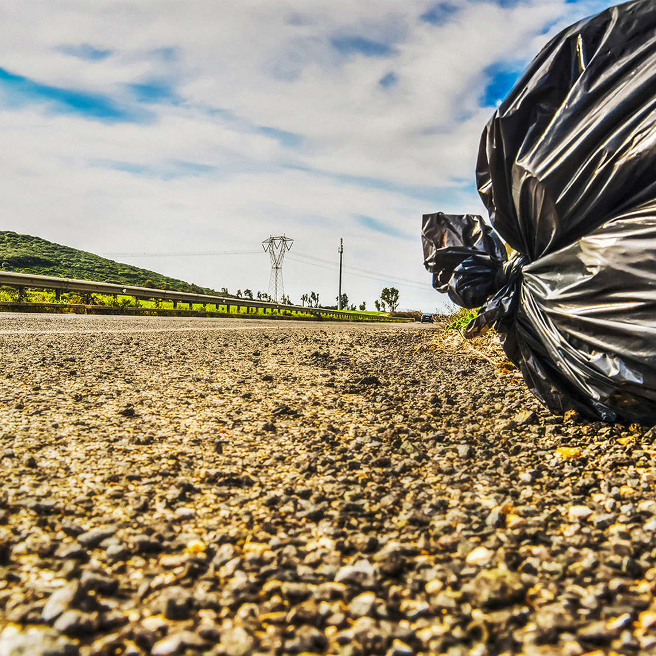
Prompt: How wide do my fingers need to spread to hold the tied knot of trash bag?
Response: 7.5 centimetres

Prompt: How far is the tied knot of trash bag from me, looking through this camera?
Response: 60.5 centimetres

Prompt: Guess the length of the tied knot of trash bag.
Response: 13.0 centimetres

